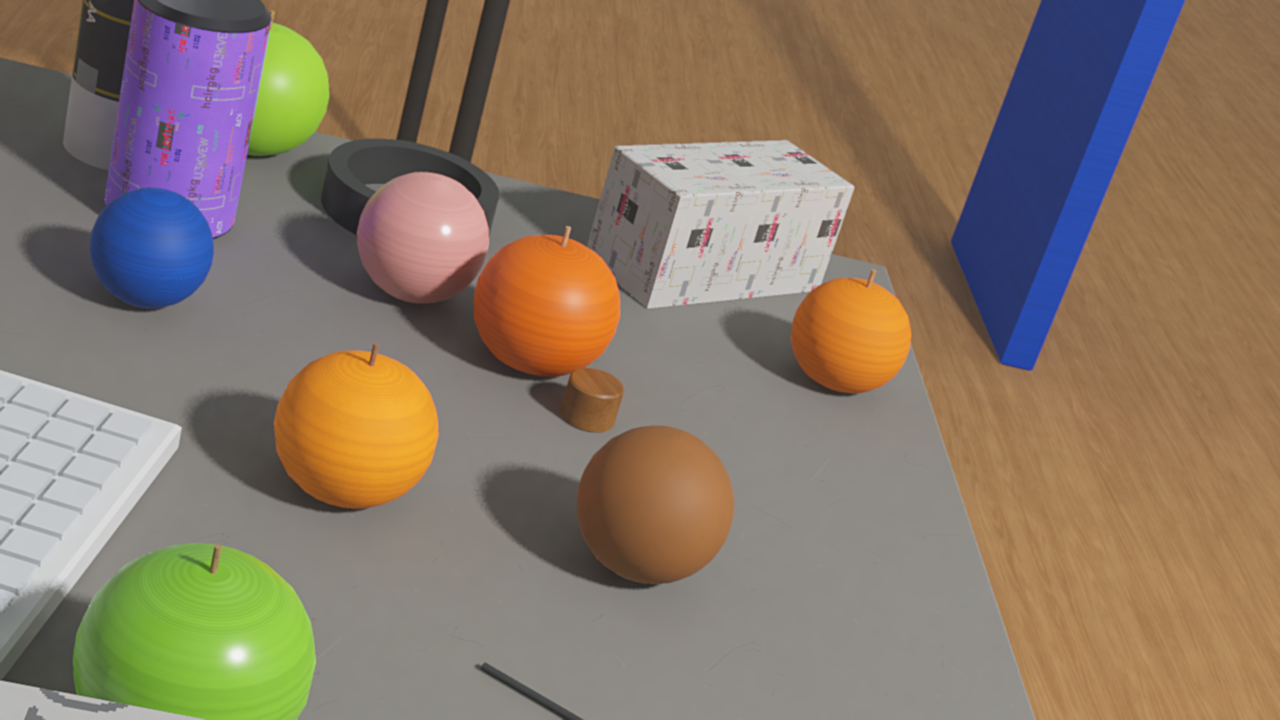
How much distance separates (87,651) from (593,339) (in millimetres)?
362

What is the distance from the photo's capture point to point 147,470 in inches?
30.11

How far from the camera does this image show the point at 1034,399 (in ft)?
8.49

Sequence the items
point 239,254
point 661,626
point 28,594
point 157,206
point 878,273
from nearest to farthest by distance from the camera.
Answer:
point 28,594 → point 661,626 → point 157,206 → point 239,254 → point 878,273

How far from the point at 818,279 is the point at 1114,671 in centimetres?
106.8

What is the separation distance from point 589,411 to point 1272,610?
1571 mm

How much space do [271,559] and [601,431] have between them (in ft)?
0.68

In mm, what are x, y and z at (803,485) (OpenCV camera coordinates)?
(79, 61, 922)

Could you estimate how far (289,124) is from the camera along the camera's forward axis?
105.6 cm

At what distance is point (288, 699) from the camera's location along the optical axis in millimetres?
618

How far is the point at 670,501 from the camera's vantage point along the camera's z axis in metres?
0.77

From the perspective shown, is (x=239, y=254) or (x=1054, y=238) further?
(x=1054, y=238)

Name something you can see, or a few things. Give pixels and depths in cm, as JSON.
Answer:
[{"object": "can", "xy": [189, 101], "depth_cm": 92.7}, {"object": "cylinder", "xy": [592, 400], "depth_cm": 90.3}]

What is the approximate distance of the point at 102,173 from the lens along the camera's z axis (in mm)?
1016

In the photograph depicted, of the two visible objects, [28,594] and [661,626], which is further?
[661,626]

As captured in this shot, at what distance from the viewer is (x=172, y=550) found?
2.064 feet

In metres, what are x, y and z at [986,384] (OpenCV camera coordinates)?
(0.471, 0.033, 2.590)

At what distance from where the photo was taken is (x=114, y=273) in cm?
87.4
